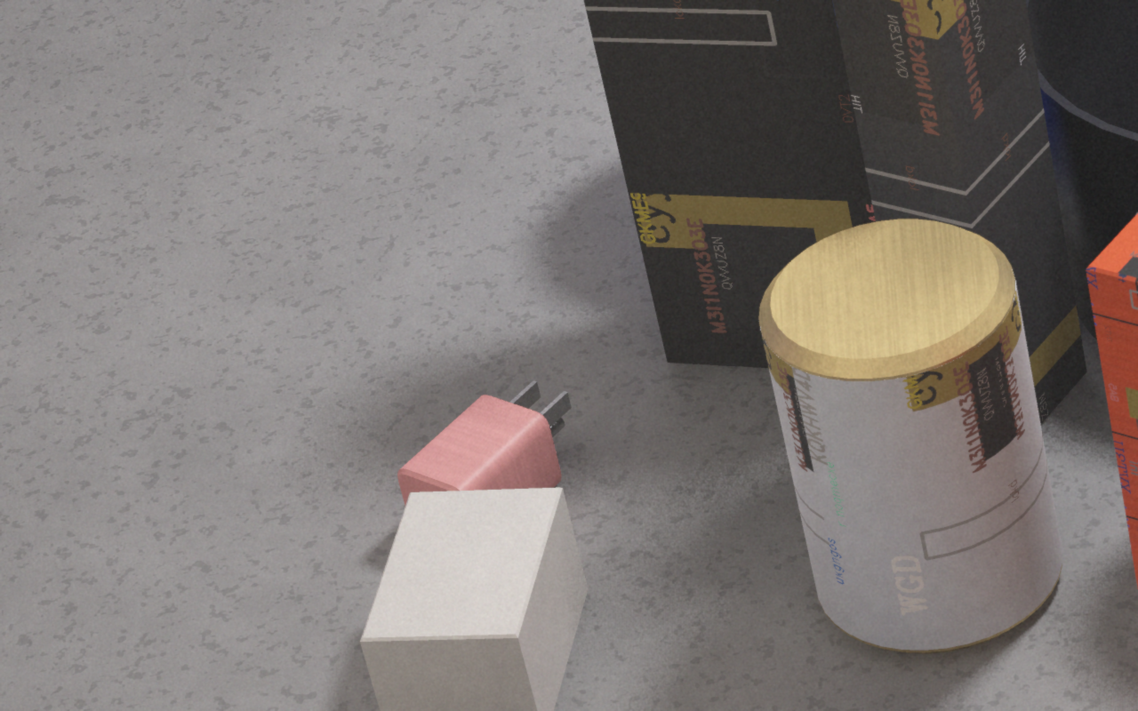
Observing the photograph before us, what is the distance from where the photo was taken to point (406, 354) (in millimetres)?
1558

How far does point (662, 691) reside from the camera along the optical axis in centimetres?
139.6

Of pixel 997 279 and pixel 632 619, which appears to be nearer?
pixel 997 279

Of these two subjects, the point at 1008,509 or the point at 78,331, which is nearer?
the point at 1008,509

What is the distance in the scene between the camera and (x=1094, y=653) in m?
1.372

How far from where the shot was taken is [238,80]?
1714 mm

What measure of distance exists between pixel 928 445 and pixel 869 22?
0.423 ft

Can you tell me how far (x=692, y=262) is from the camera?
1.494 meters

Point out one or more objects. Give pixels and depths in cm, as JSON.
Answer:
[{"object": "box", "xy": [476, 603], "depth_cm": 137.9}]

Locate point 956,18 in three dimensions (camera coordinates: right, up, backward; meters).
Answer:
(0.112, 0.098, -1.366)

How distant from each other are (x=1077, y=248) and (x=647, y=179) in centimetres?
13.6

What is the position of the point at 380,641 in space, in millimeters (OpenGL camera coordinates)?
(-55, -83, -1375)

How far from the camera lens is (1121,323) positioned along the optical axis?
123.8cm

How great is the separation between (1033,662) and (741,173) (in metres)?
0.190

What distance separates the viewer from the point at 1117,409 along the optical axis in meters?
1.259

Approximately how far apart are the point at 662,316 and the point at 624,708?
167mm

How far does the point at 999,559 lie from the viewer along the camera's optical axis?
1.366 m

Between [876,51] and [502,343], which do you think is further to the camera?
[502,343]
